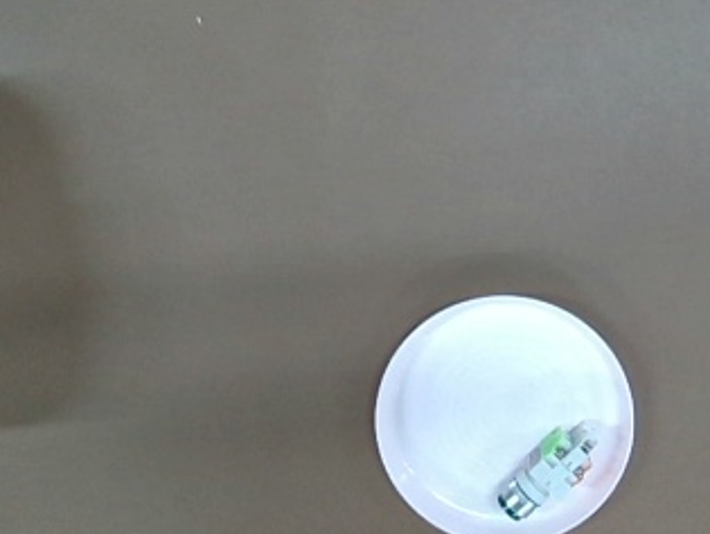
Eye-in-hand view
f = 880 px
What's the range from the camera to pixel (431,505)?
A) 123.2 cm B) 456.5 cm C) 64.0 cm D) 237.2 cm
C
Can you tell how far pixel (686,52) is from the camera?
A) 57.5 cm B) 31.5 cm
A
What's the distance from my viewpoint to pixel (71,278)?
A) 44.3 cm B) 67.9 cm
B
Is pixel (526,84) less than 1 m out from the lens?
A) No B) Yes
B
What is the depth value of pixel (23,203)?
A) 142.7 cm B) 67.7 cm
B
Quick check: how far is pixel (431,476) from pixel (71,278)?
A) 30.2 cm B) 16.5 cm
A
